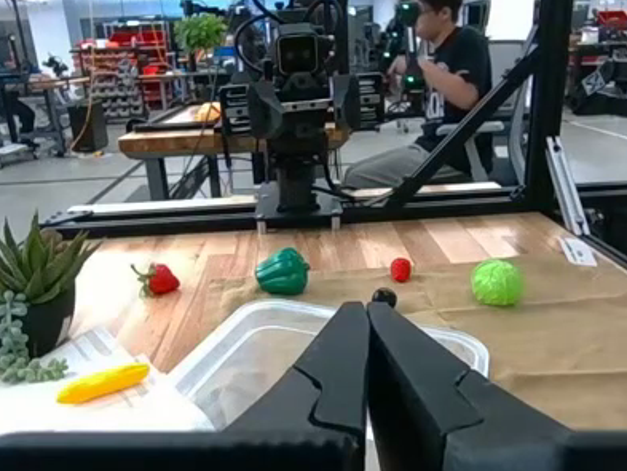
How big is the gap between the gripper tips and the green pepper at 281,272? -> The distance separating the green pepper at 281,272 from the fingertips is 17.2 in.
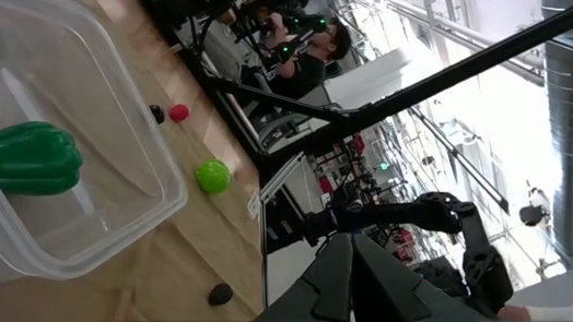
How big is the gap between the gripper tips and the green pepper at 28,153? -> The distance separating the green pepper at 28,153 from the fingertips is 8.3 in.
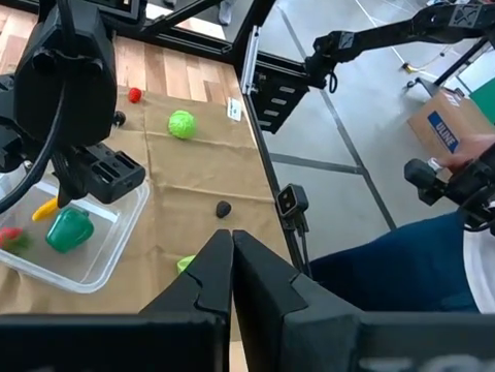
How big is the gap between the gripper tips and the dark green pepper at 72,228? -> The distance separating the dark green pepper at 72,228 from the fingertips is 13.1 in.
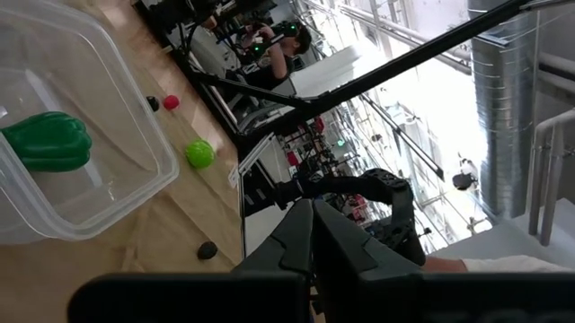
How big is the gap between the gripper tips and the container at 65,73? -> The distance separating the container at 65,73 from the fingertips is 12.6 in.
